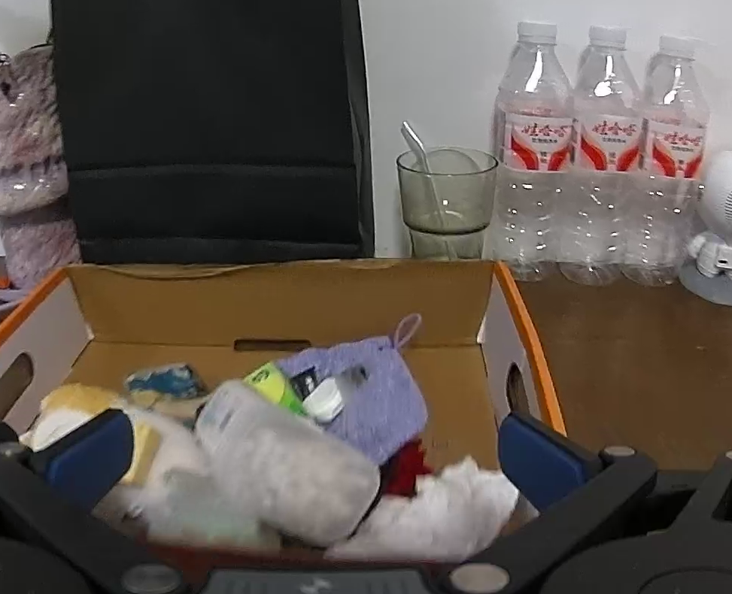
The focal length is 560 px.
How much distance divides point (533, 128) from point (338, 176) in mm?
167

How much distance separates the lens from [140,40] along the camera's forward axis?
1.245 feet

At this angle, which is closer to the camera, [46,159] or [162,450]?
[162,450]

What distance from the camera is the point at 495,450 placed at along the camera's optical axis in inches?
12.88

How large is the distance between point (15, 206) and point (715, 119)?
2.221 ft

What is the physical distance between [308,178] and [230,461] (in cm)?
24.8

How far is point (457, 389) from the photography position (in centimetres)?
37.6

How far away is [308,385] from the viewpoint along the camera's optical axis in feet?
1.120

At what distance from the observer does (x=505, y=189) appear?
46.7 cm

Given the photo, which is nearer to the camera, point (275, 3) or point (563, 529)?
point (563, 529)

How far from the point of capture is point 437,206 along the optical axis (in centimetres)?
45.6

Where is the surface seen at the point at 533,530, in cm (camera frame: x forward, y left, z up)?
(6.8, -2.3, -3.1)

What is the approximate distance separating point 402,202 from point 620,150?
0.196 meters

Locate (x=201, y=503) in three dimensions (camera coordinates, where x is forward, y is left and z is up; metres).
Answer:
(0.212, 0.066, -0.085)

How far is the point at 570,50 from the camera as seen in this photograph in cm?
44.3

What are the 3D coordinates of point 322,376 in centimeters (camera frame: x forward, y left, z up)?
(34.9, 2.7, -5.0)

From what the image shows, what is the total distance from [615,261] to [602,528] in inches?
18.83

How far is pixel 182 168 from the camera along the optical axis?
1.394 feet

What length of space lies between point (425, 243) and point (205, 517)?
0.328m

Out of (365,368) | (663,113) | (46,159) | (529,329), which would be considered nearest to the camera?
(529,329)

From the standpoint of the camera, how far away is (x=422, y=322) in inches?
16.01

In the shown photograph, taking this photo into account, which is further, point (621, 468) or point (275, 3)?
point (275, 3)

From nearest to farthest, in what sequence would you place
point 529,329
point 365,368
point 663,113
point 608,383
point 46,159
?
point 529,329 → point 365,368 → point 608,383 → point 663,113 → point 46,159
